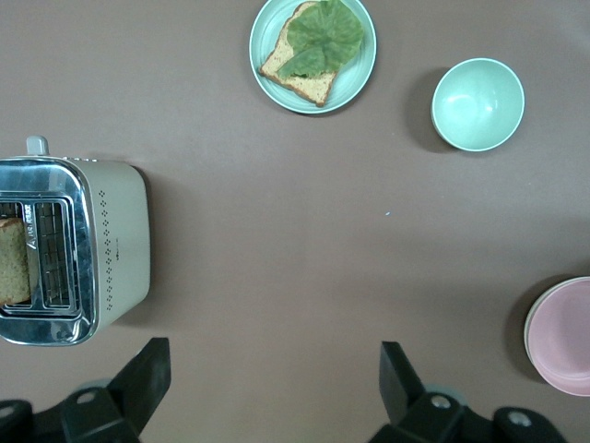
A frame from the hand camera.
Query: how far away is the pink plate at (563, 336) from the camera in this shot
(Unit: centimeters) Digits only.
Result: 59.7
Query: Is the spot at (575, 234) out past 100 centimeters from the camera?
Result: No.
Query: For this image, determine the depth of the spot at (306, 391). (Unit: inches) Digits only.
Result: 25.5
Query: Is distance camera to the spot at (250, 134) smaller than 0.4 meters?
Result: No.
